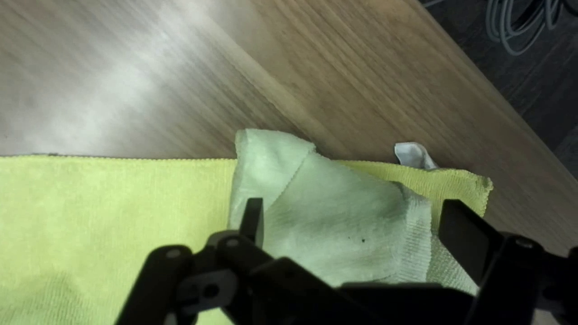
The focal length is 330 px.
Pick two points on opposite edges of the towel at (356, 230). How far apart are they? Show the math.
Actual span ~ 12.4 cm
Edge pixels: (234, 174), (429, 263)
Span in pixels = sqrt((429 - 234)**2 + (263 - 174)**2) = 214 px
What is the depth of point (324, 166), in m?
0.18
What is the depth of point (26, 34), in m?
0.19
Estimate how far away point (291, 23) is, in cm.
21.0
